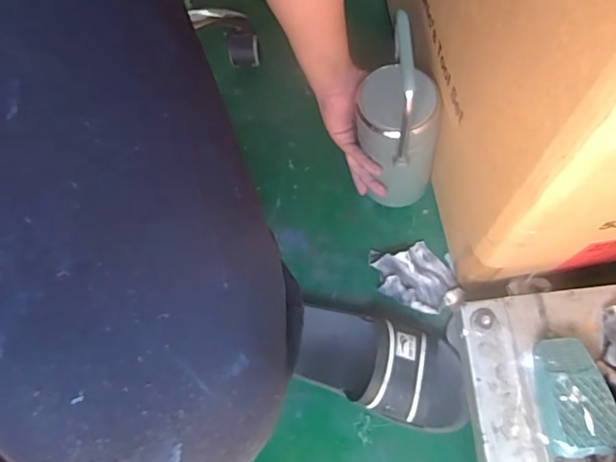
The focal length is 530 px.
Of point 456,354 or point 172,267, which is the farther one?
point 456,354

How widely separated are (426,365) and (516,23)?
428 millimetres

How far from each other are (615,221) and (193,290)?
0.425 metres

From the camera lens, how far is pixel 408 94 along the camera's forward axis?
1.620 feet

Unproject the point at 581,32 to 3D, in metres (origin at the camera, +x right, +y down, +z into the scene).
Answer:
(0.157, -0.114, 0.277)

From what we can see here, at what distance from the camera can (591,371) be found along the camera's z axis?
526 mm

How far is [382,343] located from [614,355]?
259 millimetres

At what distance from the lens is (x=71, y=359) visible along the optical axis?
0.608 ft

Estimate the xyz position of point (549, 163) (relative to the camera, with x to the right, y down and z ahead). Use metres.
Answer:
(0.176, -0.049, 0.360)

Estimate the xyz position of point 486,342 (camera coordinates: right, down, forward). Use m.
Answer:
(0.208, 0.126, 0.596)

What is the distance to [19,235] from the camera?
0.187 m

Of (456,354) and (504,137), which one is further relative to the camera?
(456,354)

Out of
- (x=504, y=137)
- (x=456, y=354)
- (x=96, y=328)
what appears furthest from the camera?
(x=456, y=354)

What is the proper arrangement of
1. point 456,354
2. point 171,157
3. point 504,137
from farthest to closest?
point 456,354 > point 504,137 > point 171,157

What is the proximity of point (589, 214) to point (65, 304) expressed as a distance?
401 mm

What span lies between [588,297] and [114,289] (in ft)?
1.878

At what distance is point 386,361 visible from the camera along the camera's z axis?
0.634 m

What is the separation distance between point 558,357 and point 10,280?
520mm

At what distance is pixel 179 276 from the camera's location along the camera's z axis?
19.6 cm

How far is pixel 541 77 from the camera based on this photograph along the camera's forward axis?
1.096ft

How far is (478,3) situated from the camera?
40.7cm

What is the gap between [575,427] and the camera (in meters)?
0.490

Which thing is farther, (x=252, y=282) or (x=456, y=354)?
(x=456, y=354)
